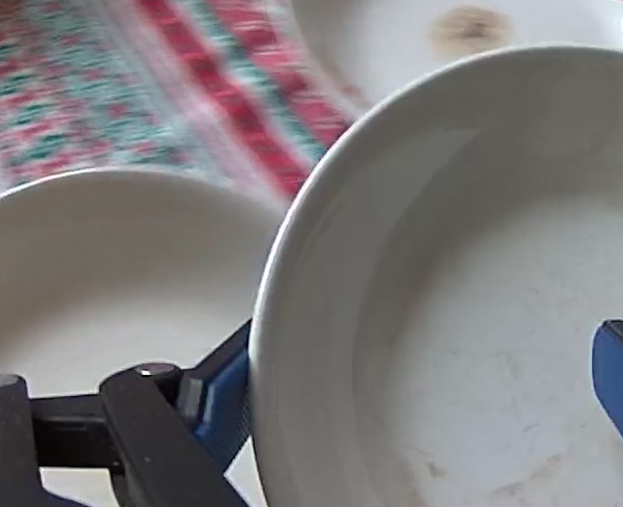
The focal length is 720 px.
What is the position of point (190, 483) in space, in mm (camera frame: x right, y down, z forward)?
(-14, 26, 78)

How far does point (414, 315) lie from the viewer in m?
0.161

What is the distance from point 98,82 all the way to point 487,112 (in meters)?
0.164

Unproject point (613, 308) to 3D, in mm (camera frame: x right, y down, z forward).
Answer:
(75, 15, 169)

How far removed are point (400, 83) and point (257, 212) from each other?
0.100 metres

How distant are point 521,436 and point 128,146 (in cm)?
17.2

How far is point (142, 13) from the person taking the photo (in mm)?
283

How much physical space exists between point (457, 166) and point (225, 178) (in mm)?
108

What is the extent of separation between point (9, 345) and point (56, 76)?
11.2cm

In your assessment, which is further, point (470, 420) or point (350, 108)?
point (350, 108)

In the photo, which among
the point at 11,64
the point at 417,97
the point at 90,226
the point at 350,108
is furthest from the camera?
the point at 11,64

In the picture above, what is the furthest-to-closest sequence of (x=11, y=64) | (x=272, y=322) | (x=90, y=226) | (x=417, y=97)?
(x=11, y=64) → (x=90, y=226) → (x=417, y=97) → (x=272, y=322)

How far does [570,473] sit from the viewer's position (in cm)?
15.1

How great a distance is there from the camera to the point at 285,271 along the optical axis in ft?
0.474

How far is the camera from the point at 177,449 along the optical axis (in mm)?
86

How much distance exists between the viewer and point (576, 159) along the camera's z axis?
175 millimetres

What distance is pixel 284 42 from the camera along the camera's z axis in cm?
28.1

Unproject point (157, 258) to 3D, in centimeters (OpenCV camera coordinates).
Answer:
(-4.7, 0.2, 21.7)

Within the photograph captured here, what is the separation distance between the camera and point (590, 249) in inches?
6.84

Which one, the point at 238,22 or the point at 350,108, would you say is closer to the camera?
the point at 350,108

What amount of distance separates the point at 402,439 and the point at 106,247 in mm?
110

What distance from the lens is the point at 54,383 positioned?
21.5 cm
